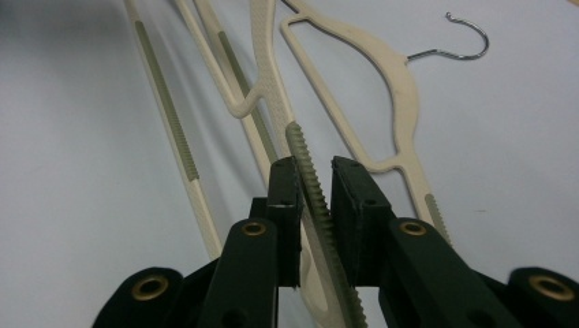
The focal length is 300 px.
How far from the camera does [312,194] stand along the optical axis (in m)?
0.097

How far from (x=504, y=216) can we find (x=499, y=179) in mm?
24

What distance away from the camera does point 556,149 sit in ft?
0.614

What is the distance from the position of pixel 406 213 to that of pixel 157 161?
0.151 metres

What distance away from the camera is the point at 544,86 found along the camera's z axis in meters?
0.213

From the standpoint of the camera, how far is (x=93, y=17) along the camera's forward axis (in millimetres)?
251

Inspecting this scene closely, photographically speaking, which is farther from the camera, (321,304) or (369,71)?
(369,71)

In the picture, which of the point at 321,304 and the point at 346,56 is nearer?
the point at 321,304

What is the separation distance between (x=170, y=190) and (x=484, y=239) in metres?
0.178

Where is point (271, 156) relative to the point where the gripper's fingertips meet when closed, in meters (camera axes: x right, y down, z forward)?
(-0.020, -0.011, 0.070)

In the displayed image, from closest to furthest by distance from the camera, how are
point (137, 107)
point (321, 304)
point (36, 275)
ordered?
point (321, 304)
point (36, 275)
point (137, 107)

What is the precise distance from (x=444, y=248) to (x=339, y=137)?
13.3 centimetres

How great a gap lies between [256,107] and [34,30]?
204 mm

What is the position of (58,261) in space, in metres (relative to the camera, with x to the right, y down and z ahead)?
(-0.120, 0.051, 0.153)

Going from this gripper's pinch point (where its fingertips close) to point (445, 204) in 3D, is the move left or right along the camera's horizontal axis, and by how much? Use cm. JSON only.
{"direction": "right", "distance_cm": 8.1}

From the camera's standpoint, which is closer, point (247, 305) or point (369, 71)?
point (247, 305)

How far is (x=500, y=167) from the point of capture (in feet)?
0.594

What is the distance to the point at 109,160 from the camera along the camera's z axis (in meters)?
0.183

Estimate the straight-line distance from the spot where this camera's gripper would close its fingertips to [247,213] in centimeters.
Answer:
6.6

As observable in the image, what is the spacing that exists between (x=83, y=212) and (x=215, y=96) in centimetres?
10.7

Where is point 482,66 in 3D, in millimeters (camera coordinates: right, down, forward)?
(147, -74, 223)

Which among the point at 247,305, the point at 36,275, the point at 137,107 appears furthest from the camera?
the point at 137,107

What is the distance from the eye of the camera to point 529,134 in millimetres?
193

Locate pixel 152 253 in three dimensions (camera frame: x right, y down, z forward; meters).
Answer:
(-0.072, 0.047, 0.156)

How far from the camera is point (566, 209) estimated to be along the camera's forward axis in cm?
16.8

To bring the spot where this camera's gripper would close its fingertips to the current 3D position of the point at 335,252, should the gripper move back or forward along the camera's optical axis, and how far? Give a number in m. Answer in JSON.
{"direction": "back", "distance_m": 0.022}

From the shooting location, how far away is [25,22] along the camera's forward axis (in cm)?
24.7
